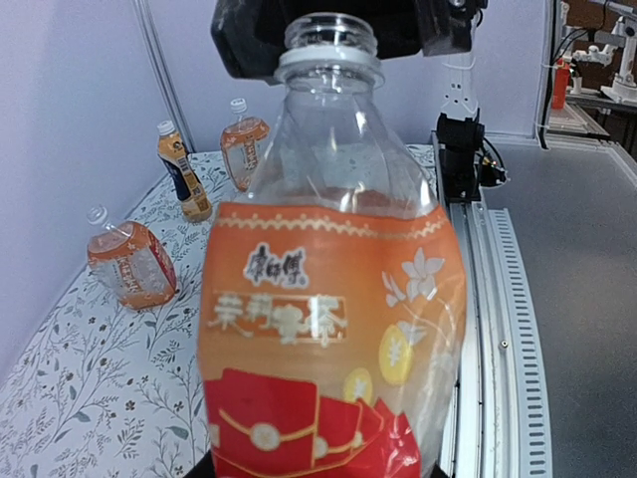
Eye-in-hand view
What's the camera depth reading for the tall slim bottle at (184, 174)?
0.597 m
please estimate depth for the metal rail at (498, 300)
0.416 m
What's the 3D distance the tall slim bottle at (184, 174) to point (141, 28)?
0.548 m
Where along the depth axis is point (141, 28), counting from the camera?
0.747 m
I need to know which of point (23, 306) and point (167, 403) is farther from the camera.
Point (23, 306)
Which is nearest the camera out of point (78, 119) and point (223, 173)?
Point (78, 119)
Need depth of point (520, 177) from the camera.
0.619 m
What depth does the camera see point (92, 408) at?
0.372 m
